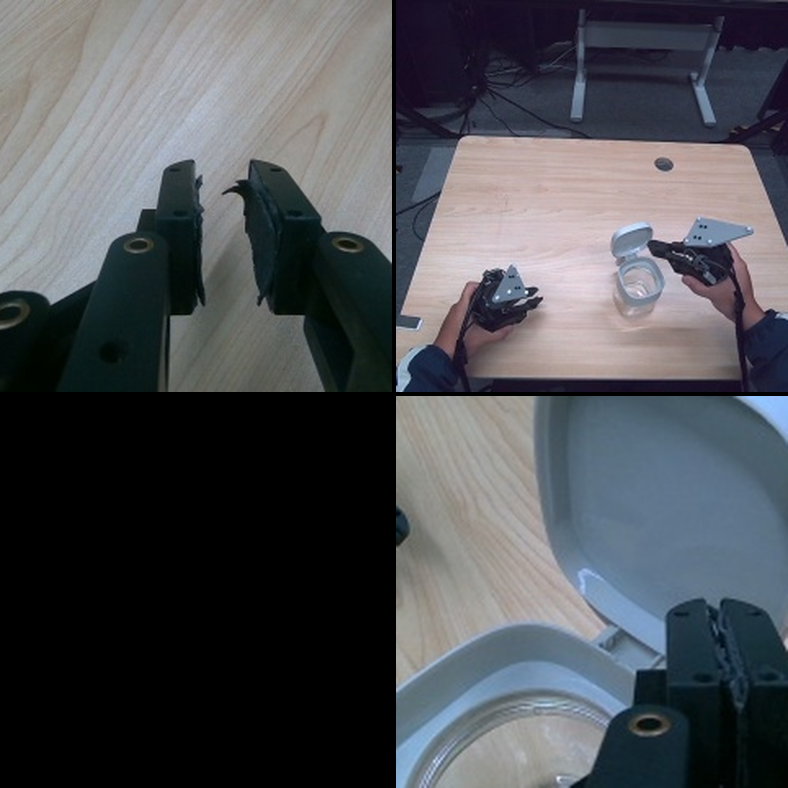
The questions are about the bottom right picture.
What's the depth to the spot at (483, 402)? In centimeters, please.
46.8 centimetres

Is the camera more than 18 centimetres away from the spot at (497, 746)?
yes

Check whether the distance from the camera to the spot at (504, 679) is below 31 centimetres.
yes

